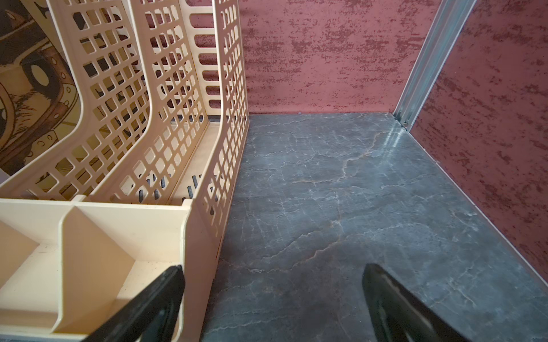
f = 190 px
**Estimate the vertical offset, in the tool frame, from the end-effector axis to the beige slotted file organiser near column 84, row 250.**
1.1 inches down

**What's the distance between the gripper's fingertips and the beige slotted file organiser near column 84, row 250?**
5.9 inches

